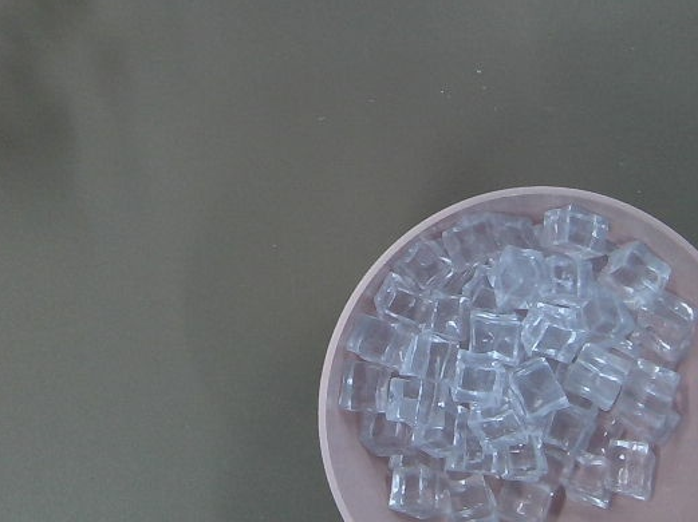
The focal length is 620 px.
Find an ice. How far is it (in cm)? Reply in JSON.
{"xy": [574, 230], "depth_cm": 29.6}
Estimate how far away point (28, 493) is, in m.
0.362
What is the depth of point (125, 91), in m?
0.370
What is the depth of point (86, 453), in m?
0.364
